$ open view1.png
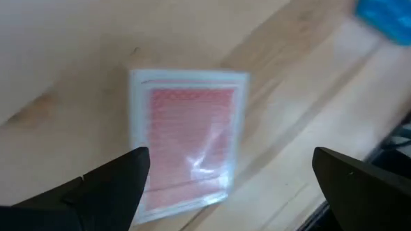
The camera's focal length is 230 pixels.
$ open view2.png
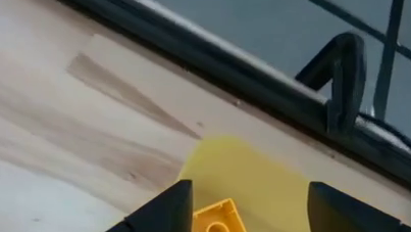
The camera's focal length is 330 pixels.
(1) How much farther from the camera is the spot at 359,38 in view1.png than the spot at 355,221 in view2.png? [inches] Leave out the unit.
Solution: 5.1
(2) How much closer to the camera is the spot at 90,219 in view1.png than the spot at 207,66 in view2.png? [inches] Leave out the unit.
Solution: 7.3
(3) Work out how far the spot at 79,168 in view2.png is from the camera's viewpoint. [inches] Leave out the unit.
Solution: 8.0
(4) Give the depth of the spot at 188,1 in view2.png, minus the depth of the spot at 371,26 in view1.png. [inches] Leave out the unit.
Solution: 51.7
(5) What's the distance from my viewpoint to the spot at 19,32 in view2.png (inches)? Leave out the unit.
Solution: 9.2
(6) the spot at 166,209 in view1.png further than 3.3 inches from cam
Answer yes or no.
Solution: Yes.
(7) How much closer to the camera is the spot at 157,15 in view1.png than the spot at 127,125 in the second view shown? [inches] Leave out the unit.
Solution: 4.1
